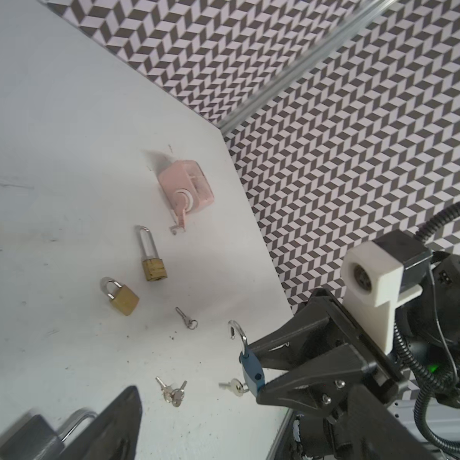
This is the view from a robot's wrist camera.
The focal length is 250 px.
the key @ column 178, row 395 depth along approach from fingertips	143 millimeters
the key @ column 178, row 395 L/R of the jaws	left
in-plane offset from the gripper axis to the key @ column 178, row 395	left by 74 millimeters, then down by 193 millimeters
